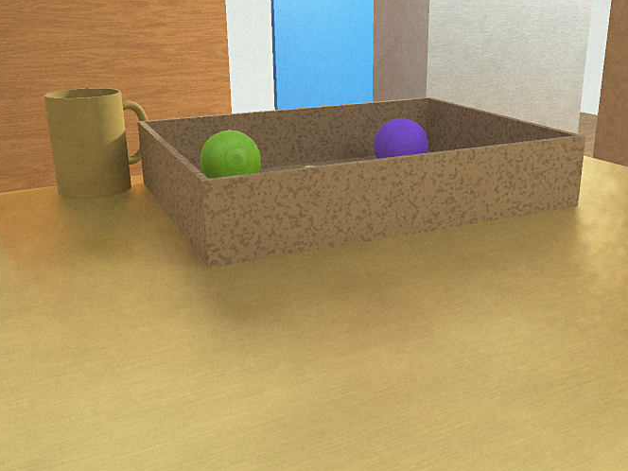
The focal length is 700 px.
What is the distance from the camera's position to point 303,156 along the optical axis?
0.918 metres

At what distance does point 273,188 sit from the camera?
59.4 cm

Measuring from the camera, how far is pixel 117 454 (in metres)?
0.358

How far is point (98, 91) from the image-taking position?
83.0cm

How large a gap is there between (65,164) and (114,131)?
0.211 ft

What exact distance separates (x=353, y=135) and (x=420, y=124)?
10.4cm

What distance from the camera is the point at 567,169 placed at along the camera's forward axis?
0.718 meters

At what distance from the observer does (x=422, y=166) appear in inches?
25.46

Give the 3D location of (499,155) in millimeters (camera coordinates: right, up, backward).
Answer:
(180, 78, -678)

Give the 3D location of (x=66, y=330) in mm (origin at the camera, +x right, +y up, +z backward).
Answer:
(-171, -66, -489)

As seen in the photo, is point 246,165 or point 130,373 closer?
point 130,373

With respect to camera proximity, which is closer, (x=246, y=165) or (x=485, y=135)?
(x=246, y=165)

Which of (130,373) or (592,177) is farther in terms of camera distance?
(592,177)

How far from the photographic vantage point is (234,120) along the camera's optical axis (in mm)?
867

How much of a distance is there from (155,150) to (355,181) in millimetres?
241

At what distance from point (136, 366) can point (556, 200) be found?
475mm

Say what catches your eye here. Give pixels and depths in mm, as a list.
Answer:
- ball (400, 139): 828 mm
- mug (90, 142): 773 mm

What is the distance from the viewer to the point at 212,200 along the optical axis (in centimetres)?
57.6
